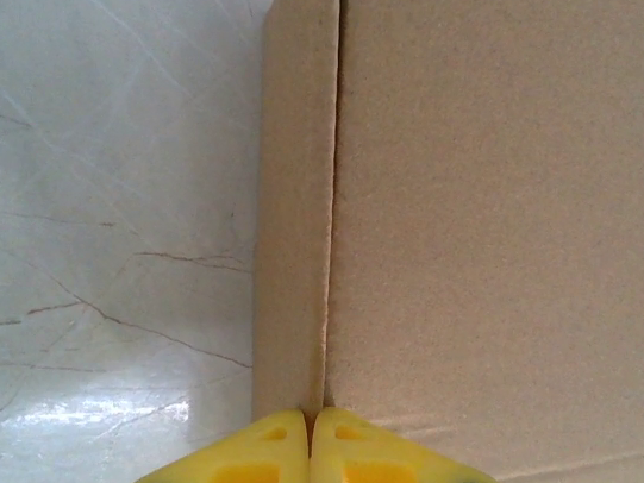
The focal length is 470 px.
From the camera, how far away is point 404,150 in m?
0.115

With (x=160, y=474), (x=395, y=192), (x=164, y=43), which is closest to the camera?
(x=160, y=474)

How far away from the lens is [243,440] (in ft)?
0.245

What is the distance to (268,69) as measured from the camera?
0.340 feet

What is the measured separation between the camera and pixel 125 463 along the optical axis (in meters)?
0.108

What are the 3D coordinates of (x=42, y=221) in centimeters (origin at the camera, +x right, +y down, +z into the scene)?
(-5.5, -0.4, 8.9)

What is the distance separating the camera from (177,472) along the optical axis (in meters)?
0.064

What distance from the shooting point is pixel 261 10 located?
0.103 metres

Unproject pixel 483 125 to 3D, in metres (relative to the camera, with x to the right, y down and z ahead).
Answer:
(0.042, -0.030, 0.124)

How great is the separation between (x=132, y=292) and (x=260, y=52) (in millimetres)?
60

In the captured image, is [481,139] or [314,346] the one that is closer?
[314,346]

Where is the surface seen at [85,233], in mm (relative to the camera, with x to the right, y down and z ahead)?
(-48, -2, 93)

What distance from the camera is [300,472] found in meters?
0.065

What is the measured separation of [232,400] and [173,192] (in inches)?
2.23

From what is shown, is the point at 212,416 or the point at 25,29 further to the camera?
the point at 212,416

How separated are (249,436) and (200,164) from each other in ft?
0.190

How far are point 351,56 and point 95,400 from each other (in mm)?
96

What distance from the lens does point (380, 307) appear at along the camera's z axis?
120mm

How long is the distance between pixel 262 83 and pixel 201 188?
2.7 cm

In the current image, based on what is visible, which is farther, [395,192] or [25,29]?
[395,192]

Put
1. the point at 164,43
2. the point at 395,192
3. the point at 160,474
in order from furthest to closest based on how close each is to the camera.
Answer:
the point at 395,192 → the point at 164,43 → the point at 160,474

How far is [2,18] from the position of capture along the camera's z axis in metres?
0.080

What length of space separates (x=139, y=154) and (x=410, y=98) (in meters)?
0.063
